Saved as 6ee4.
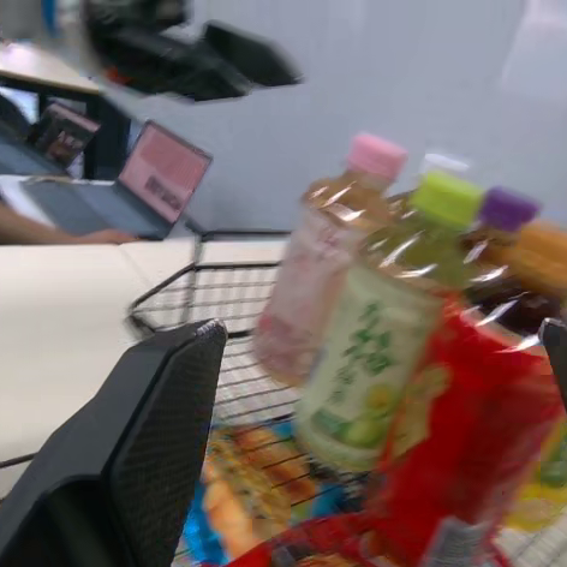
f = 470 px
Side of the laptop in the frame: left.
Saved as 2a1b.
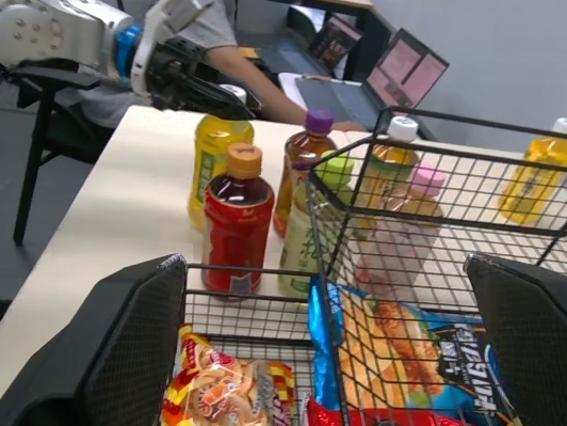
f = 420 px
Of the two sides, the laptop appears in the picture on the right.
